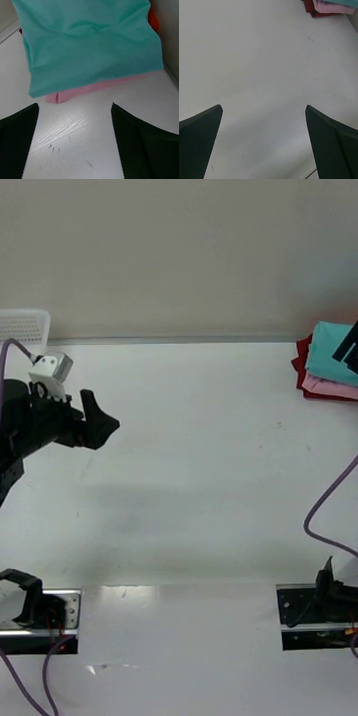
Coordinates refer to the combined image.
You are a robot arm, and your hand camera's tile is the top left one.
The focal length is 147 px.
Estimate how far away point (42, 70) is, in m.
0.23
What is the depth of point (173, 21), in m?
0.20
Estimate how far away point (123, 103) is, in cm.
30.2
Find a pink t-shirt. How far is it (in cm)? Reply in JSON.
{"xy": [80, 91], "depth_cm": 26.1}
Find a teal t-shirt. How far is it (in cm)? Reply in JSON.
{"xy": [88, 48], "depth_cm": 21.7}
